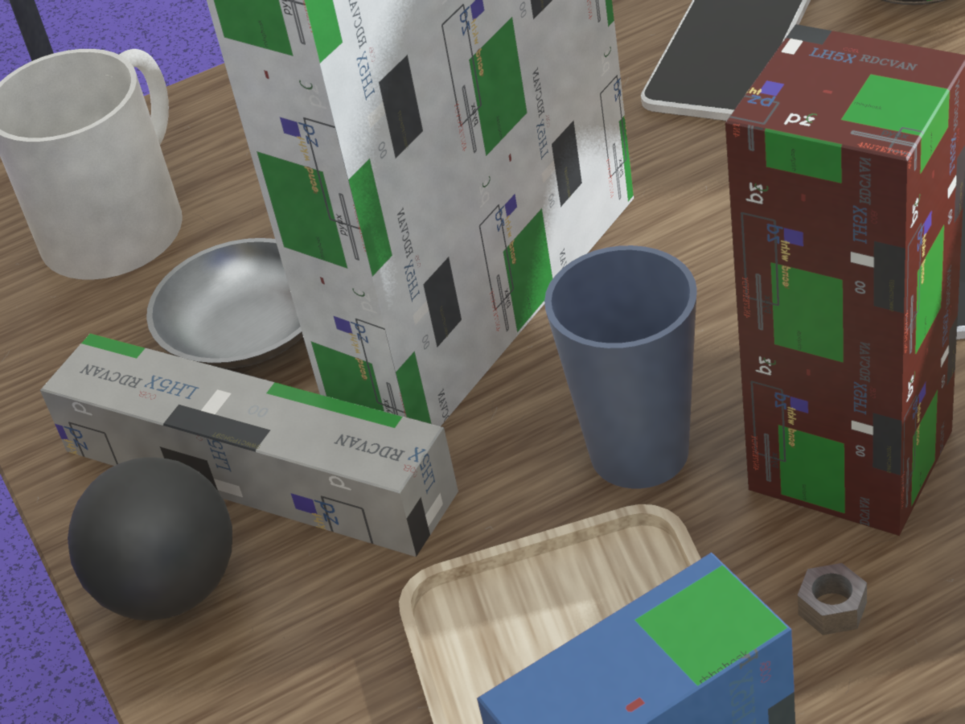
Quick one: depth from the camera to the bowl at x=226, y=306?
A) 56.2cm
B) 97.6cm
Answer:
B)
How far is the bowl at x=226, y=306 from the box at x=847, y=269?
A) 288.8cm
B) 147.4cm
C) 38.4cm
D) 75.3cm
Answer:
C)
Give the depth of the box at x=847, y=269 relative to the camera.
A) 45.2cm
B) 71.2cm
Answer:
B)
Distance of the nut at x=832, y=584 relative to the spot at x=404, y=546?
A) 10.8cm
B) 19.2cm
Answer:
B)
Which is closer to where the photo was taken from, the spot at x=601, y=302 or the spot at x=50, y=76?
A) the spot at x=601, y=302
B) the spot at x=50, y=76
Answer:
A)
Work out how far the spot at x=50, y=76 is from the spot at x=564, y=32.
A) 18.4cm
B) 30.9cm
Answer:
B)
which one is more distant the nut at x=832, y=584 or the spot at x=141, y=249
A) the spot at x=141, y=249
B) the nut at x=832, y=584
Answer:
A)
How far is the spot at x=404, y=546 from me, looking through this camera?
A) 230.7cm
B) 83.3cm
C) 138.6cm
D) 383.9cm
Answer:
B)
